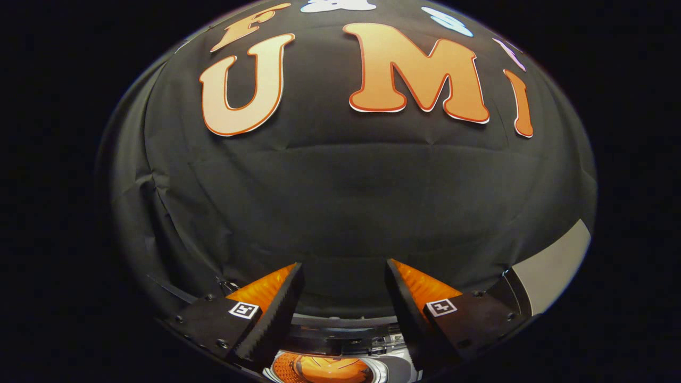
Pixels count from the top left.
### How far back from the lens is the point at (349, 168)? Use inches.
15.7 inches

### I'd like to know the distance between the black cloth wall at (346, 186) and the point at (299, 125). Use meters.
0.199 meters

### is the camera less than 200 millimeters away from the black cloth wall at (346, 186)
No

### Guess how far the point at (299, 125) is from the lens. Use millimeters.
350 millimeters

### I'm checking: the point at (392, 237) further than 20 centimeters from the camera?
Yes

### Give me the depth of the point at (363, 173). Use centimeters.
40.3 centimeters

